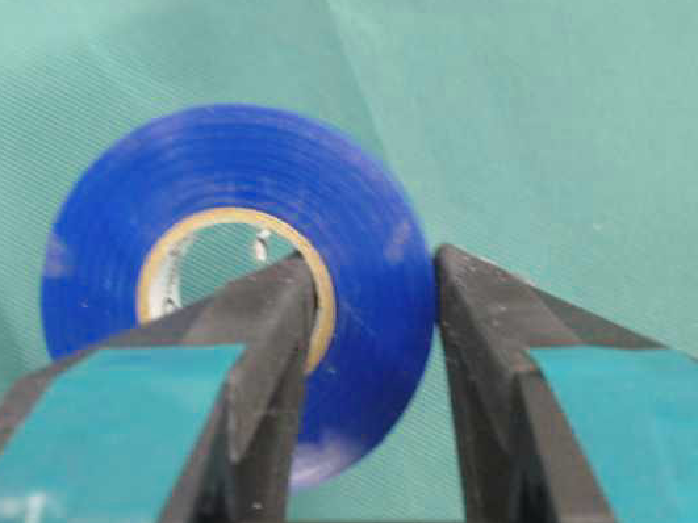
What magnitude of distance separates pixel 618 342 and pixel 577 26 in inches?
5.51

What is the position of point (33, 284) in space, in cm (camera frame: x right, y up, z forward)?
(-9.1, -0.7, 24.2)

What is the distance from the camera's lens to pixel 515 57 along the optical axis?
225mm

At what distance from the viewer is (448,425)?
0.23 metres

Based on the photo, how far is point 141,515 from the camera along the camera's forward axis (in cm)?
7.0

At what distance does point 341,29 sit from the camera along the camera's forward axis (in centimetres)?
22.9

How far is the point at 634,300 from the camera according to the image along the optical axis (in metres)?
0.23

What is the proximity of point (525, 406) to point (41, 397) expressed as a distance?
0.05 metres

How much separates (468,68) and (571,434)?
15.7 cm

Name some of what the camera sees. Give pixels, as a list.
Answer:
- blue tape (237,277)

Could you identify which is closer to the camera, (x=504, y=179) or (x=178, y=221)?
(x=178, y=221)

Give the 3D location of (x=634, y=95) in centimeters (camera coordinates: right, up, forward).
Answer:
(7.6, 4.4, 22.2)

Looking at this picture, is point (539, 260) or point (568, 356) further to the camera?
point (539, 260)

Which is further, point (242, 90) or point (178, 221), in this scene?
point (242, 90)

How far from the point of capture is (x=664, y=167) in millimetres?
223

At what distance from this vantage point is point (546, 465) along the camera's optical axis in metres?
0.08

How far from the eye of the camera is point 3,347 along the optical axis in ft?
0.80

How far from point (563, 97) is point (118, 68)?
0.12m
